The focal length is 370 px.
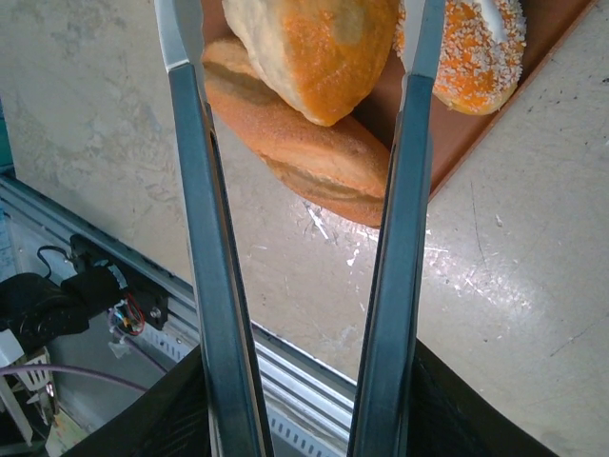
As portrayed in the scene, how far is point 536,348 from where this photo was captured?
27.2 centimetres

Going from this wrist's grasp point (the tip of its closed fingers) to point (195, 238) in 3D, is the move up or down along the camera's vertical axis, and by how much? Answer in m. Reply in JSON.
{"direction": "up", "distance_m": 0.030}

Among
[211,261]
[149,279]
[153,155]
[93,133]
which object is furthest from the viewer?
[149,279]

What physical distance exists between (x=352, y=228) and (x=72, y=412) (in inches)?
35.00

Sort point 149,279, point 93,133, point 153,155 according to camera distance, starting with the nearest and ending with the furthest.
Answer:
point 153,155 → point 93,133 → point 149,279

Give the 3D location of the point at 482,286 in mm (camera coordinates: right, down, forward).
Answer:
(133, 44, 276)

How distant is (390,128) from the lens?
266 mm

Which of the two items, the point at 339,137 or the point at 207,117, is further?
the point at 339,137

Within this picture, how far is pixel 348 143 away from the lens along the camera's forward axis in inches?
9.51

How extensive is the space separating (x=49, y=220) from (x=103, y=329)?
19.8 cm

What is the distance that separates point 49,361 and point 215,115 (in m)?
0.713

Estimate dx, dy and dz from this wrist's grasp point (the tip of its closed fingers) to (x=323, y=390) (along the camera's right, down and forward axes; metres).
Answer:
(0.019, 0.146, 0.308)

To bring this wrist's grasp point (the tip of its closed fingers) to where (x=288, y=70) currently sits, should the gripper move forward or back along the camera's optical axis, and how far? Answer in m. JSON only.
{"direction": "forward", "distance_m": 0.099}

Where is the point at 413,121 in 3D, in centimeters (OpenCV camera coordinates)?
(2.7, -2.6, 9.2)

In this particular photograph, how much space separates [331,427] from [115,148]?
41.0 centimetres

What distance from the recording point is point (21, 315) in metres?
0.404

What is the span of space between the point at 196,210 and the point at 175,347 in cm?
49.4

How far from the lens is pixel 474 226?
0.869 ft

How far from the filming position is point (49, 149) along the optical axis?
52.1 cm

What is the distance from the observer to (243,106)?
26.3 cm

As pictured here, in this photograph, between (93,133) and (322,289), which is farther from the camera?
(93,133)

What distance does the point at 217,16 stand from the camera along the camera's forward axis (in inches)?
12.11

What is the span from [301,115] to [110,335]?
0.549 metres

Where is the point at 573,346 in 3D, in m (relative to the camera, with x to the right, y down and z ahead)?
(0.188, 0.084, 0.258)

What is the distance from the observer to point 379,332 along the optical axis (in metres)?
0.078

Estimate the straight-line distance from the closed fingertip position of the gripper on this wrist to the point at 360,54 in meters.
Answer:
0.157

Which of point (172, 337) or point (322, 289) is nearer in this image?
point (322, 289)
